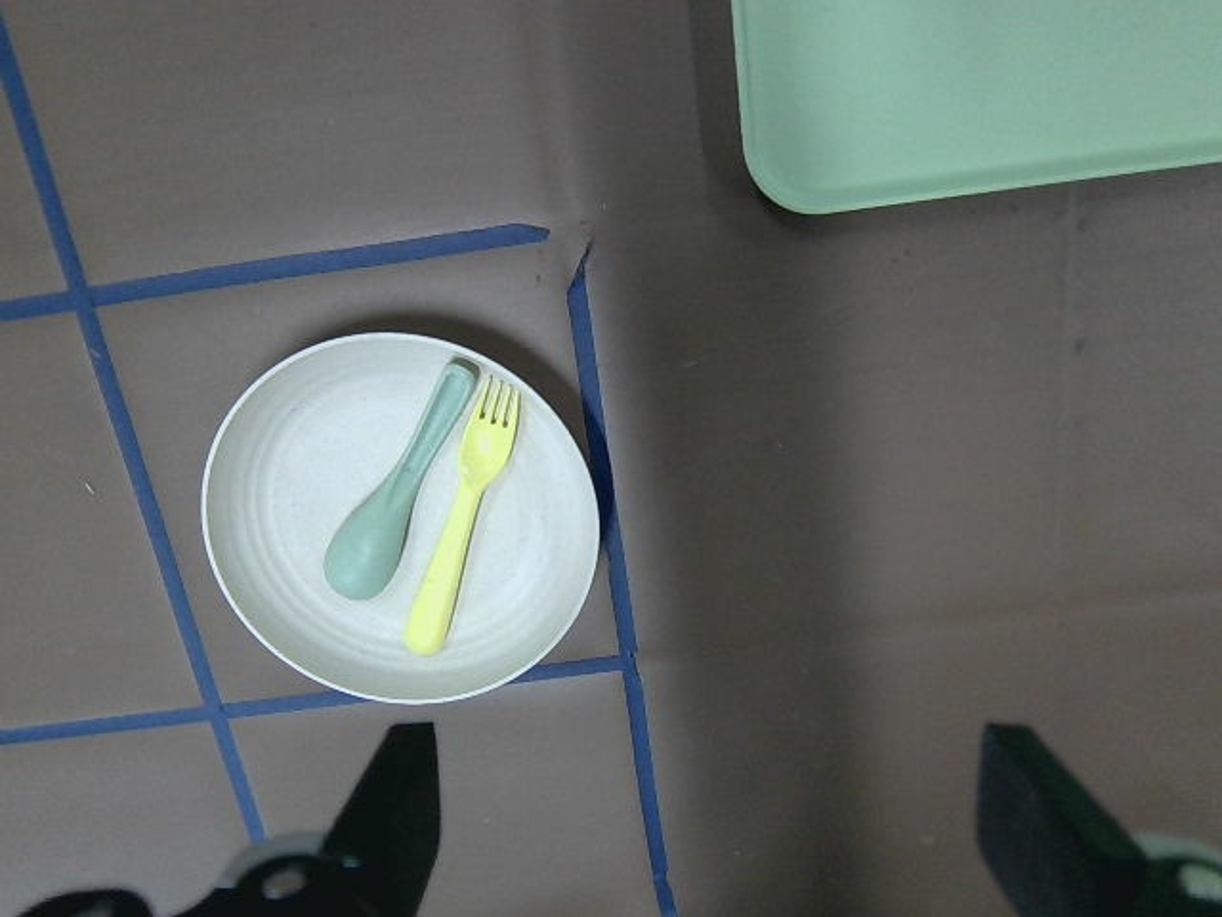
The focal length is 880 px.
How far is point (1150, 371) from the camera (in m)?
0.446
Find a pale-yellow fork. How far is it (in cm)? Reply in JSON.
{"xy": [463, 514], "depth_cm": 46.2}
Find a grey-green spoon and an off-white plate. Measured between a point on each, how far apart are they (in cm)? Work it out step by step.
Grey-green spoon: at (392, 511), depth ≈ 46.6 cm
Off-white plate: at (287, 495), depth ≈ 46.5 cm
Offset in the image plane ≈ 5.6 cm
Depth offset = 46.6 − 46.5 = 0.1 cm
Distance = √(offset in the image plane² + depth offset²) = √(5.6² + 0.1²) = 5.6 cm
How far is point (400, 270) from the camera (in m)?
0.428
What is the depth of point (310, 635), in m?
0.492
